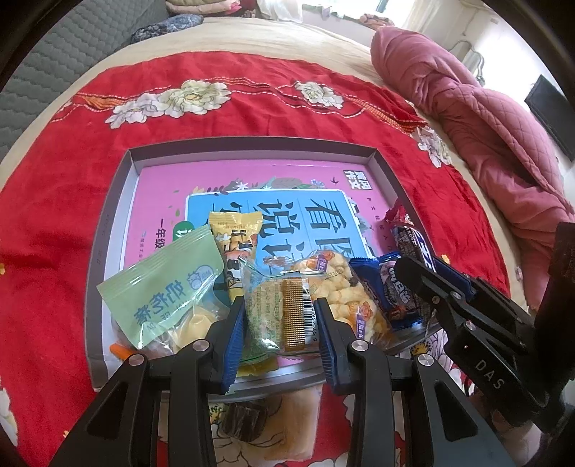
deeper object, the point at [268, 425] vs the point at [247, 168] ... the point at [247, 168]
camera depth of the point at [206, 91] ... 27.9 centimetres
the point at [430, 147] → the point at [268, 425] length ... 52.6 centimetres
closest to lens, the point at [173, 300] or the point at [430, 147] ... the point at [173, 300]
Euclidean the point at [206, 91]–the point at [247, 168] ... 19.7 centimetres
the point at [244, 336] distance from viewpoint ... 10.0 centimetres
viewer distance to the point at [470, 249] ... 25.8 centimetres
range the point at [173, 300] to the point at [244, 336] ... 4.8 centimetres
